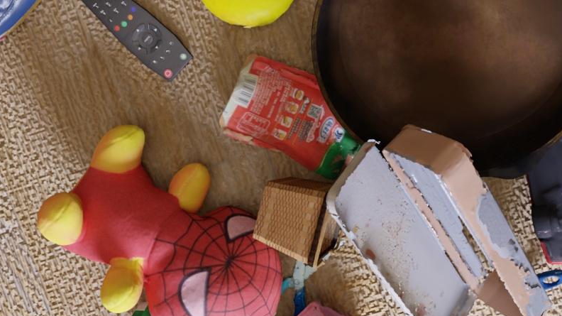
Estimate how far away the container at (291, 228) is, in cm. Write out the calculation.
Edges: (312, 180), (312, 267)
Physical size ≈ 7.6 cm
Size in the image = 267 - 180 = 87 px
Focal length ≈ 650 px
Depth = focal length * physical size / size in the image = 650 * 7.6 / 87 = 56.8 cm
